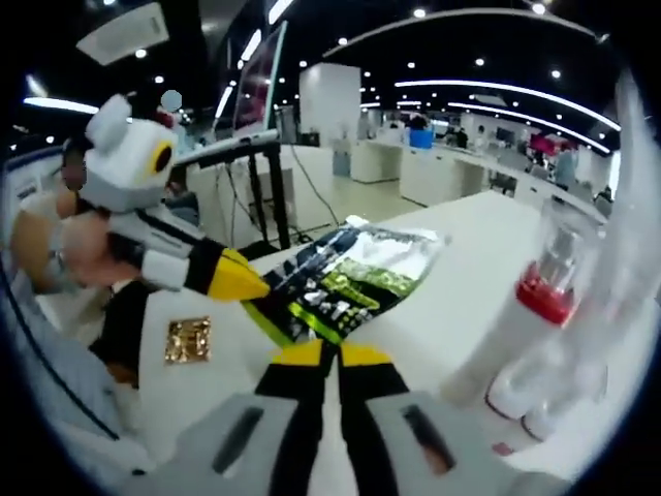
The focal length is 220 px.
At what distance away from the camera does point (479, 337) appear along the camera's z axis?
18.6cm

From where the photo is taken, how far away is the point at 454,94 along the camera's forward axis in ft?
11.998

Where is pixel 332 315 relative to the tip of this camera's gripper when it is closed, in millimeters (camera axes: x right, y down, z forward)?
(-11, -5, 22)

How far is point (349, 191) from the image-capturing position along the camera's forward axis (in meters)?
3.047

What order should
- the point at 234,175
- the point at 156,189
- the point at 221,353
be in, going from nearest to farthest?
the point at 156,189, the point at 221,353, the point at 234,175

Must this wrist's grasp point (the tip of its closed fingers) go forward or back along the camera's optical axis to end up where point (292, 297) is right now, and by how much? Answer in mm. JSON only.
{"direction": "forward", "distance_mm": 37}

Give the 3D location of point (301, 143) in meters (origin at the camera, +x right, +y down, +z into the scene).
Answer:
(-0.566, -1.935, 3.724)

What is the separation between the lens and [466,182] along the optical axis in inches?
86.23

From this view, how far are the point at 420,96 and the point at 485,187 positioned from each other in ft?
11.809

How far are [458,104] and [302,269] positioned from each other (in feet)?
19.602

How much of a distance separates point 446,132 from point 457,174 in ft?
10.972

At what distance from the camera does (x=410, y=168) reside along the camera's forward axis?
2463 mm

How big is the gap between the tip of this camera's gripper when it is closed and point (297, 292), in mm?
58

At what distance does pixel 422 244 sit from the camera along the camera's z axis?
0.592 ft

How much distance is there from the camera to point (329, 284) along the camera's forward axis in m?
0.170

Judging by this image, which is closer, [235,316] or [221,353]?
[221,353]

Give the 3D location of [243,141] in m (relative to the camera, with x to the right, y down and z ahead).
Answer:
(-0.151, -0.181, 0.320)

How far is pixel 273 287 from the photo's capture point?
172 millimetres

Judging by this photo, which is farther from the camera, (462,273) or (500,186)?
(500,186)

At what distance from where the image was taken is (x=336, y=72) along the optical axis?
3039mm

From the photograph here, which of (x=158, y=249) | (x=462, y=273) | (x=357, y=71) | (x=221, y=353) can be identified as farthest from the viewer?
(x=357, y=71)

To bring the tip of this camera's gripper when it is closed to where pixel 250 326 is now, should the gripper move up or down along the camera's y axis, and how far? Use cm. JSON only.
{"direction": "down", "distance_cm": 3.3}

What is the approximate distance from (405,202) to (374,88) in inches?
146.98

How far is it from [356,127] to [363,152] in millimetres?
693

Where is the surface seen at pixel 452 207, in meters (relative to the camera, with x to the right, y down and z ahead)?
(0.344, -0.110, 0.537)

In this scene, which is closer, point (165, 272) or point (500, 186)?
point (165, 272)

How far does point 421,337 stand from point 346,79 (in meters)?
4.360
